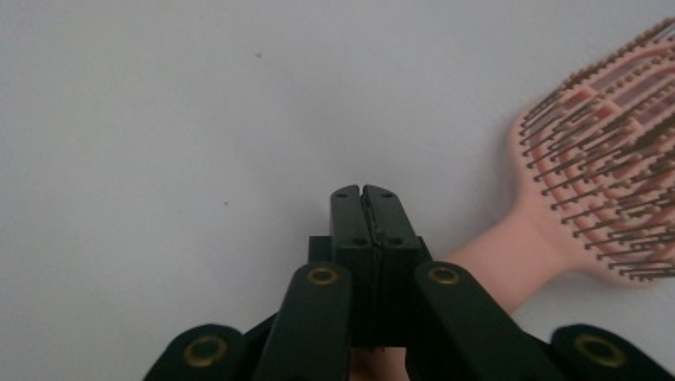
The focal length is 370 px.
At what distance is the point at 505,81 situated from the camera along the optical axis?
14.9 cm

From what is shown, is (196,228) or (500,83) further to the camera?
(500,83)

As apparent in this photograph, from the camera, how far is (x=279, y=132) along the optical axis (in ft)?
0.42

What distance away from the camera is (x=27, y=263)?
0.10m

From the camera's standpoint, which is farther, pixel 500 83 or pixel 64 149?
pixel 500 83

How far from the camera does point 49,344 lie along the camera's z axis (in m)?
0.10

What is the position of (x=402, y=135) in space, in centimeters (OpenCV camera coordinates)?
(2.4, -2.0, 13.4)

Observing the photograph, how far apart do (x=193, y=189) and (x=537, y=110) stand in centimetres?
12.7

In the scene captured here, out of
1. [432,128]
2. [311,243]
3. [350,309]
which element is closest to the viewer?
[350,309]

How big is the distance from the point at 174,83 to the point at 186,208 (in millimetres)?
46

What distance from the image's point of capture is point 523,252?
95mm

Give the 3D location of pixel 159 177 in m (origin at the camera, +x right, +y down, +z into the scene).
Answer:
(-0.057, -0.004, 0.117)

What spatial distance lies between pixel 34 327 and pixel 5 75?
84 millimetres

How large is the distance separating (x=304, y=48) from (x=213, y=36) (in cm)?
3.4

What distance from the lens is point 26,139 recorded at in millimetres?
115

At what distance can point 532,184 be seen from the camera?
4.54 inches

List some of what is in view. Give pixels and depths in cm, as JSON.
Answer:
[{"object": "brush handle", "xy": [513, 258], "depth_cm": 9.4}]

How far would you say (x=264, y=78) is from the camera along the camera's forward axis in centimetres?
13.4
